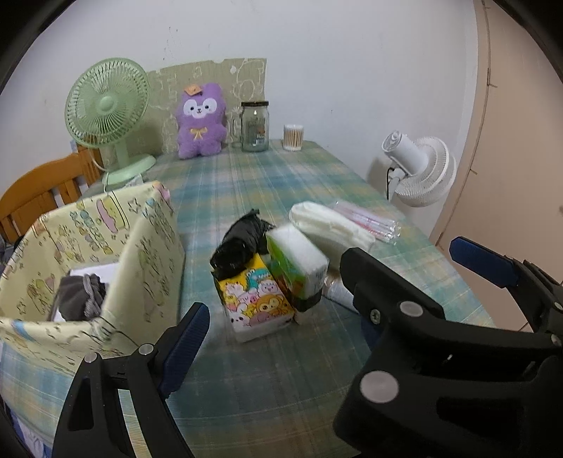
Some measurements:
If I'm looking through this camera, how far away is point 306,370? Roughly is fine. I'd estimate 15 centimetres.
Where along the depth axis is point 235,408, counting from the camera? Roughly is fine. The camera is 12 centimetres from point 235,408.
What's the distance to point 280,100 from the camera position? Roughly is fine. Close to 55 centimetres.
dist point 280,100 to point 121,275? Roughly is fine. 66 centimetres or so.
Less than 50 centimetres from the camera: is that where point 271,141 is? no
